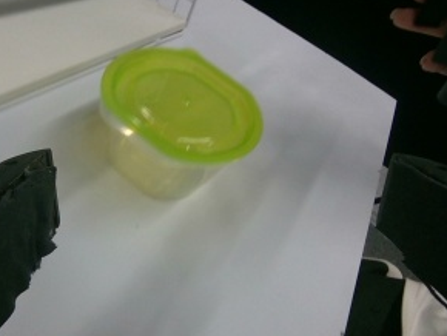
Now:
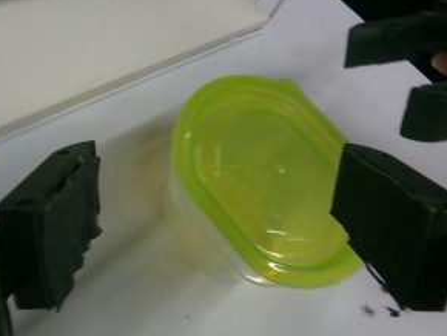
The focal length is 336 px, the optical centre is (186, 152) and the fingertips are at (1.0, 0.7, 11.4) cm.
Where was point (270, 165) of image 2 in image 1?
[178, 102]
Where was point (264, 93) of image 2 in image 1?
[169, 57]
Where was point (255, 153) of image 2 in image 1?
[164, 94]
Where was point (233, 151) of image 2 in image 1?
[149, 99]
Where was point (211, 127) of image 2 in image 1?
[128, 85]
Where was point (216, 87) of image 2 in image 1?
[126, 58]
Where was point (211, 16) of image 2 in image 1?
[137, 23]
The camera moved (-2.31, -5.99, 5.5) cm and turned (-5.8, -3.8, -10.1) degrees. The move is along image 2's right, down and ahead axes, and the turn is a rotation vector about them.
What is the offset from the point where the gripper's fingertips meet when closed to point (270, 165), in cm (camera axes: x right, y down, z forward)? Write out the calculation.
In image 1: (178, 102)
Lens distortion: small
Without the rotation = (178, 102) rotated by (5.8, 3.8, 10.1) degrees = (212, 68)
Parallax in y = 68 - 165 = -97 px
Pixels from centre = 68 - 152 = -84 px
Depth = (focal length * move down - pixels from centre * move ahead) / parallax = (336 * (-5.99) - (-84) * 5.5) / (-97) = (-2012.64 - (-462)) / (-97) = -1550.64 / (-97) = 16.0 cm
Right of the camera = (x - centre x) * depth / focal length = (270 - 186) * 16.0 / 336 = 4.0 cm
Down from the camera = (y - centre y) * depth / focal length = (165 - 152) * 16.0 / 336 = 0.6 cm
Offset = (right, down, depth) - fingertips = (4.0, 0.6, 16.0) - (1.0, 0.7, 11.4) = (3.0, -0.1, 4.6) cm
Between the fingers? no
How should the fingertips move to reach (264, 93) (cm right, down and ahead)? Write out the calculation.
In image 1: (169, 57)
Lens distortion: small
Without the rotation = (169, 57) rotated by (5.8, 3.8, 10.1) degrees = (212, 20)
Parallax in y = 20 - 93 = -73 px
Pixels from centre = 20 - 152 = -132 px
Depth = (focal length * move down - pixels from centre * move ahead) / parallax = (336 * (-5.99) - (-132) * 5.5) / (-73) = (-2012.64 - (-726)) / (-73) = -1286.64 / (-73) = 17.6 cm
Right of the camera = (x - centre x) * depth / focal length = (264 - 186) * 17.6 / 336 = 4.1 cm
Down from the camera = (y - centre y) * depth / focal length = (93 - 152) * 17.6 / 336 = -3.1 cm
Offset = (right, down, depth) - fingertips = (4.1, -3.1, 17.6) - (1.0, 0.7, 11.4) = (3.1, -3.8, 6.2) cm
Between the fingers? no
